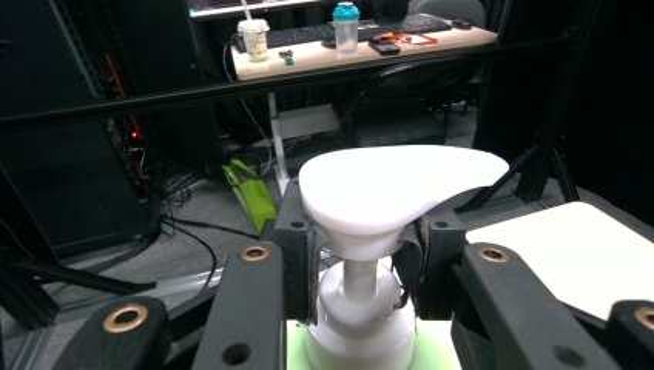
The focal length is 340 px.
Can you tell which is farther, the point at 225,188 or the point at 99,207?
the point at 225,188

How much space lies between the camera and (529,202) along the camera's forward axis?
158.6cm

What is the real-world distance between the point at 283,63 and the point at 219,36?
434 mm

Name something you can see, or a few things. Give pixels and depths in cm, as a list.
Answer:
- desk (363, 48): 121.0 cm
- blue-lidded bottle (346, 28): 112.9 cm
- black keyboard (300, 33): 143.7 cm
- white cup (253, 39): 112.9 cm

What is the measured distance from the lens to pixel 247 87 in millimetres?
945

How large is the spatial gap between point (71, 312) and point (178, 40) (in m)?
1.076

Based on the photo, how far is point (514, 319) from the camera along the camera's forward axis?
5.3 cm

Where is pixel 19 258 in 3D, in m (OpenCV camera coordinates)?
(-0.988, 0.234, 1.068)

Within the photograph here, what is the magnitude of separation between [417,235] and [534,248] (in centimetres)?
56.8

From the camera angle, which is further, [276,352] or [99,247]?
[99,247]

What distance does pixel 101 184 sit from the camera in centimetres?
128.7

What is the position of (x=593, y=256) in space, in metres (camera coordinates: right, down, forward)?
(0.423, 0.114, 0.527)

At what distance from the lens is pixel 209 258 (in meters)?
1.403

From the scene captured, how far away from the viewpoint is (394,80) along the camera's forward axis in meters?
1.057

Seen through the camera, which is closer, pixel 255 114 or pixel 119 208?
pixel 119 208

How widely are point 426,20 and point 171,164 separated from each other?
152.3 centimetres

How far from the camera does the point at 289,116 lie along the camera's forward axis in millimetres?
1639

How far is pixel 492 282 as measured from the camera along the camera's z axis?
6.3 cm
